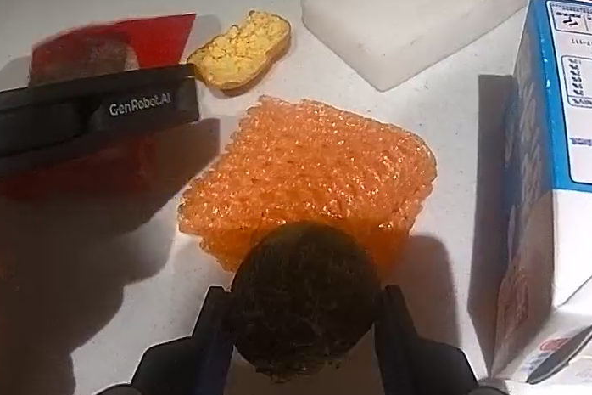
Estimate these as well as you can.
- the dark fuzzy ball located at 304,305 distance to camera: 106 mm
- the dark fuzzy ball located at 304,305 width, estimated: 36 mm
